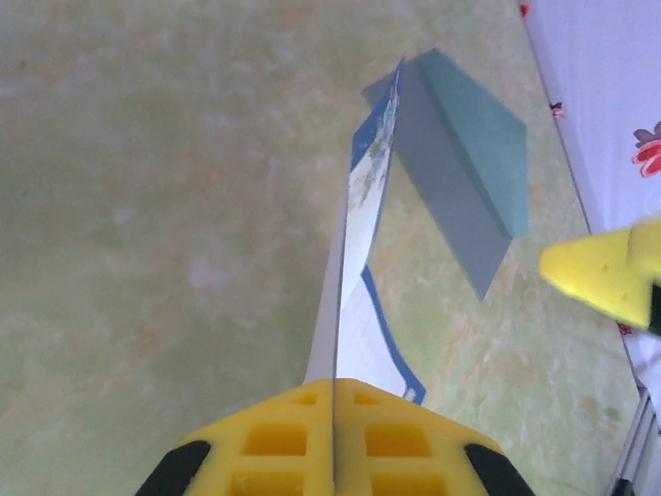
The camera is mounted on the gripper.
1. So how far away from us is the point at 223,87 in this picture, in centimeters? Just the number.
24.3
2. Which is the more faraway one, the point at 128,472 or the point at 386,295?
point at 386,295
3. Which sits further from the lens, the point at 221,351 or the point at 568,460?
point at 568,460
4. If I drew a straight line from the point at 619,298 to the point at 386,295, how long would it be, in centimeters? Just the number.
14.2
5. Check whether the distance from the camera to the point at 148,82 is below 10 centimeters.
no
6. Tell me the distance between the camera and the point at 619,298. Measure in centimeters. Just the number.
21.2
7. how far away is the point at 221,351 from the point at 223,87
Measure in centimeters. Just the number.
15.4
